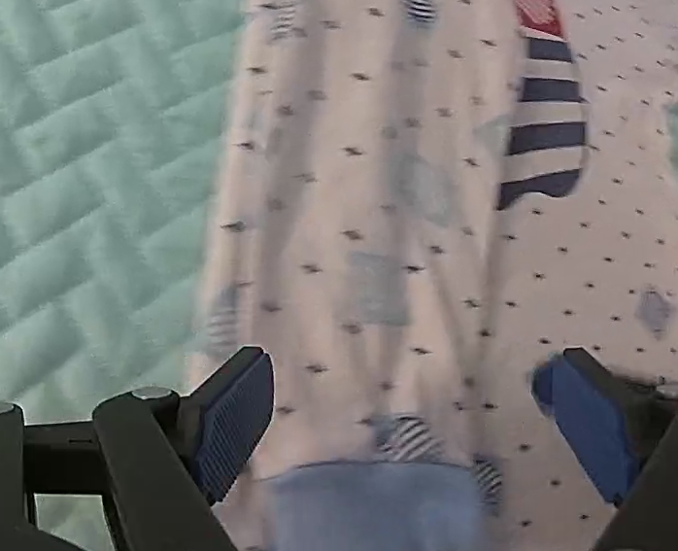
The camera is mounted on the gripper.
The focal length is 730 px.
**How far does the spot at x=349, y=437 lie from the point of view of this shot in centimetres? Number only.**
23.0

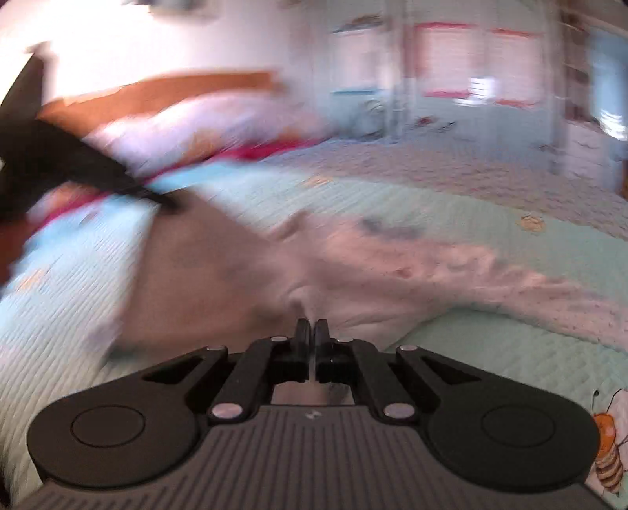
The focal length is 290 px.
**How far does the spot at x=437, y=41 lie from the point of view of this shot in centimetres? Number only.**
169.9

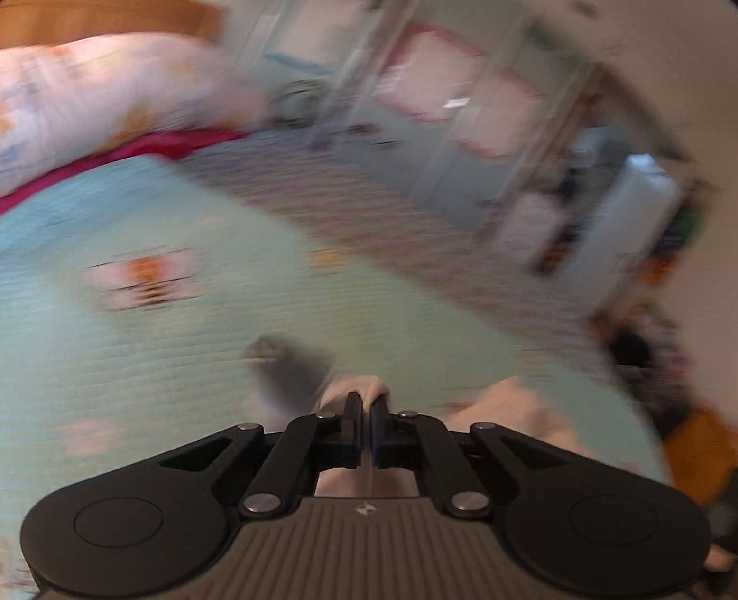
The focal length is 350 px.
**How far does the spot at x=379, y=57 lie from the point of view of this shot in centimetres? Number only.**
181.9

